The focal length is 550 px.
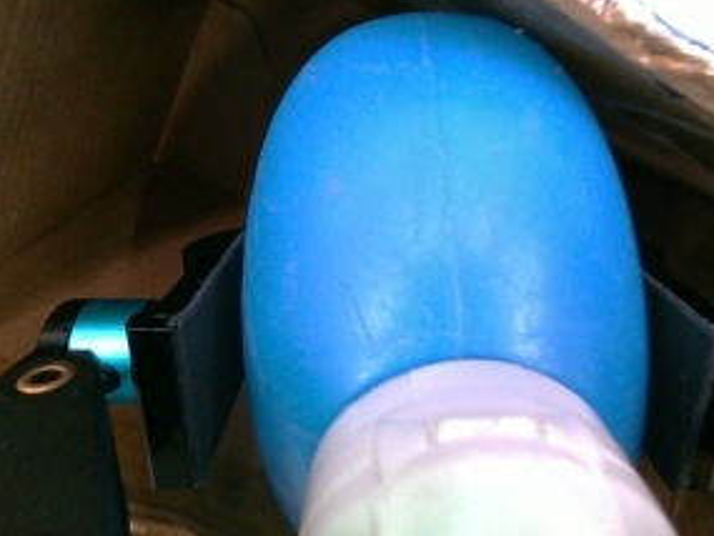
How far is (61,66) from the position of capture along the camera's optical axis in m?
0.108

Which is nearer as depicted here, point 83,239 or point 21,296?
point 21,296

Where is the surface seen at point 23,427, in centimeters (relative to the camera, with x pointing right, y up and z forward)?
(-3.6, -1.7, 6.0)

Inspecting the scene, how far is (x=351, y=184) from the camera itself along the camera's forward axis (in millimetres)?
68

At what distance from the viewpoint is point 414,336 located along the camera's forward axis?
0.063 meters

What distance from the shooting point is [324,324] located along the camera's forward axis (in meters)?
0.066

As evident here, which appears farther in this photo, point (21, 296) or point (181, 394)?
point (21, 296)

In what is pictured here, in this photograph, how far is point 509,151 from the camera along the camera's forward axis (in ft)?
0.221

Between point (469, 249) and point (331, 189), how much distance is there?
0.74 inches

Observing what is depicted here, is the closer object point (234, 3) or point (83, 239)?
point (83, 239)

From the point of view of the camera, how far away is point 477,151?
67 millimetres

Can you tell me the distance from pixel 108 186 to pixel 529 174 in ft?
0.473

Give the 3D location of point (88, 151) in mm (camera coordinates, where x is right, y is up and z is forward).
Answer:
(-69, 30, 141)

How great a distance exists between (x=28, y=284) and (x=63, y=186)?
0.095ft

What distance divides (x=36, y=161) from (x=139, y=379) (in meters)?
0.068

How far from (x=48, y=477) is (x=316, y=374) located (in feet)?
0.095

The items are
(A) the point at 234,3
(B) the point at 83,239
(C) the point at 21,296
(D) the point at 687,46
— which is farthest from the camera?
(A) the point at 234,3

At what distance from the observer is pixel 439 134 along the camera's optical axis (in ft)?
0.222

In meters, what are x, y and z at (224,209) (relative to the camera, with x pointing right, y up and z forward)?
(-0.050, 0.022, 0.206)

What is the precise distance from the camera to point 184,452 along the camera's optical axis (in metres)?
0.075

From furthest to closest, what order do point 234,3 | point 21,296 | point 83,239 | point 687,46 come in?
point 234,3 → point 83,239 → point 21,296 → point 687,46

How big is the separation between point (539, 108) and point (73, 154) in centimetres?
11.2

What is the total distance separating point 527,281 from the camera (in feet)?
0.211
